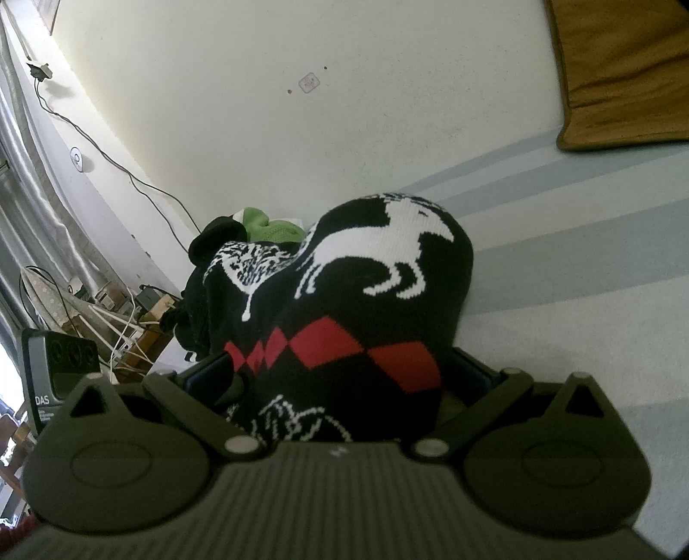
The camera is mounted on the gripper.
Operator: From this vantage point, how far off is the spot at pixel 277,527? Give it in millimeters. Number only.
Robot: 38
Operator: How much distance separates the camera from the spot at pixel 573,297? Give it in millimeters. Number only.
Robot: 123
Operator: depth of the spot at pixel 594,273 relative to the spot at pixel 180,424, how much more
Give it in millimeters. Number only.
Robot: 61
